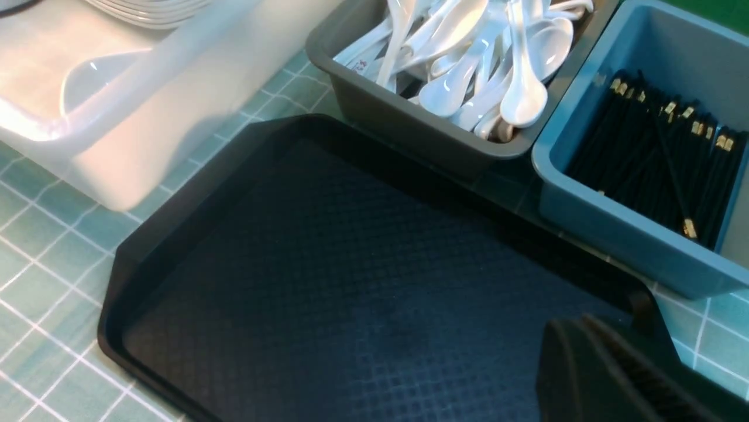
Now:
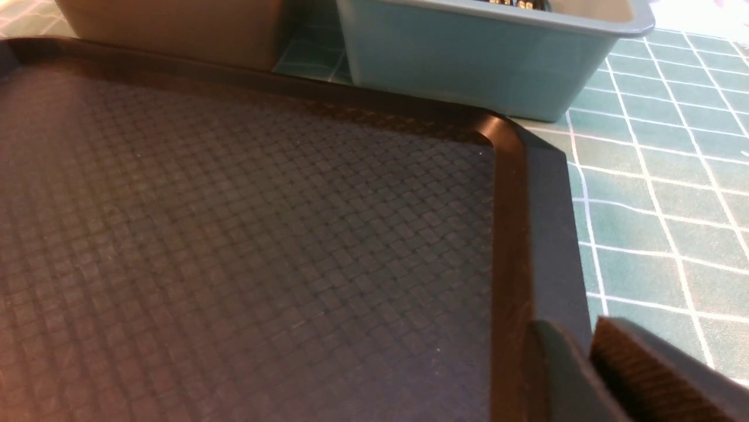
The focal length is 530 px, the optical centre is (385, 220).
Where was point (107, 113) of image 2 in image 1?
[356, 204]
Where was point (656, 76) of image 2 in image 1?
out of view
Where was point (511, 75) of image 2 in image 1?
[669, 266]
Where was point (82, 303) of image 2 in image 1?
[331, 377]
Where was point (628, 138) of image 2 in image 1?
out of view
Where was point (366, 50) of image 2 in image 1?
[556, 206]
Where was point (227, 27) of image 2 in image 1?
[454, 156]
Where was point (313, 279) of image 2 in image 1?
[468, 404]
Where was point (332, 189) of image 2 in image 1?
[496, 323]
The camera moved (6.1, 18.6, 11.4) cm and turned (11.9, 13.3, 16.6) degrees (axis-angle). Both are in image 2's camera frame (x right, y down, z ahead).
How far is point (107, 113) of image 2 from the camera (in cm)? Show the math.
In image 1: (356, 204)
Lens distortion: small
Without the rotation = (356, 204) rotated by (-11.9, -13.3, -16.6) degrees = (241, 344)
Parallax in y = 344 - 113 = 231 px
Pixels from centre = 344 - 220 = 124 px
Depth = (focal length * move down - pixels from centre * move ahead) / parallax = (530 * 18.6 - 124 * 11.4) / 231 = (9858 - 1413.6) / 231 = 8444.4 / 231 = 36.6 cm
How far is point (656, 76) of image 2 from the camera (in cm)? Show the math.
In image 1: out of view, so can't triangulate
Estimated depth ≈ 48.7 cm
